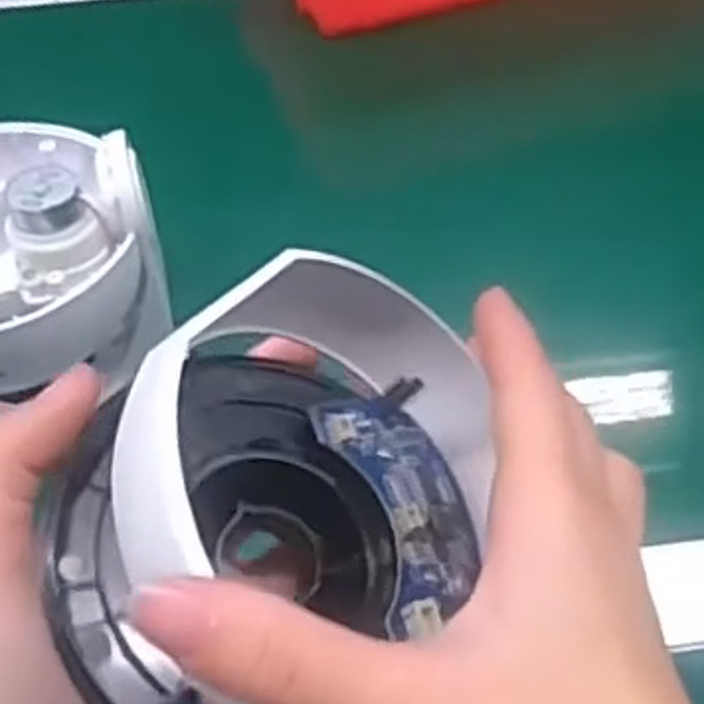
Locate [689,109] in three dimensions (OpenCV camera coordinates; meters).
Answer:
(0.245, -0.175, 0.792)

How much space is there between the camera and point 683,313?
2.961 feet

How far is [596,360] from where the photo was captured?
909 millimetres

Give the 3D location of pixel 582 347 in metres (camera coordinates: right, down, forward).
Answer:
(0.191, -0.004, 0.901)

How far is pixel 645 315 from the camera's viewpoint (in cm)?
89.9

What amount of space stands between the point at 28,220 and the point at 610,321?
0.605 meters

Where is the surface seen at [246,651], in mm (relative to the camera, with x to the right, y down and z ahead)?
(-17, 51, 187)

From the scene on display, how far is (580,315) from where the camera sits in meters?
0.879

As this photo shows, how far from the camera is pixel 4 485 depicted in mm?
239

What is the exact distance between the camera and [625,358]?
90.9cm

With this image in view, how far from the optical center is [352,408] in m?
0.283

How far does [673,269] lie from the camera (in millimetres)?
883

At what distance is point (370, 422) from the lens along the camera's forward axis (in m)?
0.283
